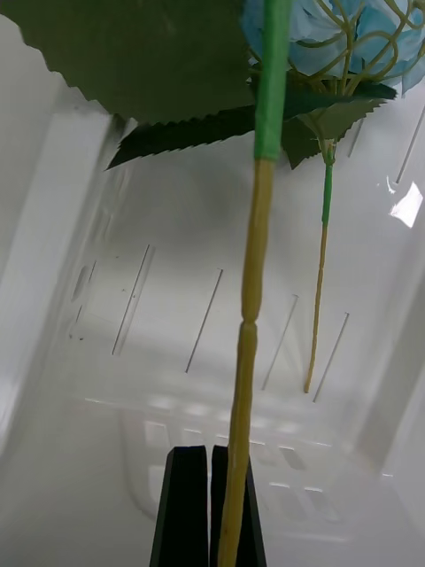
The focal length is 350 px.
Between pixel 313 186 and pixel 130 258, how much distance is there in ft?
0.429

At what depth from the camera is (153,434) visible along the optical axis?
0.694 ft

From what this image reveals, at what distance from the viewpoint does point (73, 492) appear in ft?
0.509

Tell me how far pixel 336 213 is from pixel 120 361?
17.8cm

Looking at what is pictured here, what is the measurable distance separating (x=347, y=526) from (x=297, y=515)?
32 millimetres

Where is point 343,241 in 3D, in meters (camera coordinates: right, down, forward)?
(0.096, -0.031, 0.250)

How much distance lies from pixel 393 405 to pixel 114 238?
24.4 cm

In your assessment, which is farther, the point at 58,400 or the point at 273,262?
the point at 273,262

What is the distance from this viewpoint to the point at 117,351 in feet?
0.728

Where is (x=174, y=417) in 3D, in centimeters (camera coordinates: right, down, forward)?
(-2.4, 9.0, 23.3)

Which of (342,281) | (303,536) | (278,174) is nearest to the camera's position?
(303,536)

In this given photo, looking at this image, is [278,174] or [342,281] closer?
[278,174]

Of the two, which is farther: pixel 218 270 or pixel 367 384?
pixel 367 384

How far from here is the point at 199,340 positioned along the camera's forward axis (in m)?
0.236

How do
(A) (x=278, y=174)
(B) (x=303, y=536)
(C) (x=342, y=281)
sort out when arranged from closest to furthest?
(B) (x=303, y=536) → (A) (x=278, y=174) → (C) (x=342, y=281)

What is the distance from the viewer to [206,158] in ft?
0.694

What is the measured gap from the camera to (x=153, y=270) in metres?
0.218

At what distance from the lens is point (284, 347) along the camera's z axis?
0.254 metres

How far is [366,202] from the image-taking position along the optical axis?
9.79 inches

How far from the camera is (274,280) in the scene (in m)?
0.242

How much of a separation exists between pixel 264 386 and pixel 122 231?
0.149 metres

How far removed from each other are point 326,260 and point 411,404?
0.438 feet

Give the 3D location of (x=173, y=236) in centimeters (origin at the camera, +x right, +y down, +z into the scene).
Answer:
(-2.3, -2.9, 21.5)
